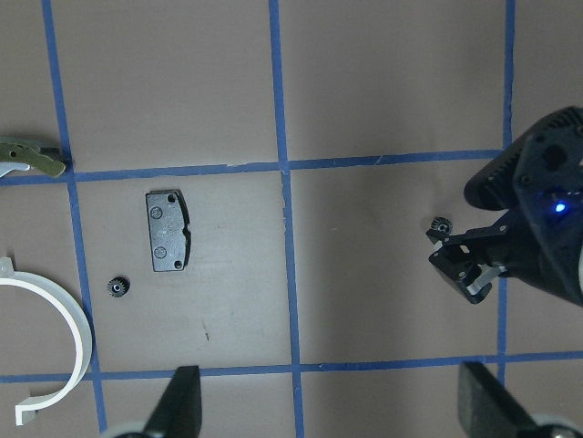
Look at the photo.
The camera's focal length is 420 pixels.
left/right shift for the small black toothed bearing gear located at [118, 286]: left by 213 mm
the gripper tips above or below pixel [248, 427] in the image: above
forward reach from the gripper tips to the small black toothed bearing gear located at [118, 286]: 313 mm
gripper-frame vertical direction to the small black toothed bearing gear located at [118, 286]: down
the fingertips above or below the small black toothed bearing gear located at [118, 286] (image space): below
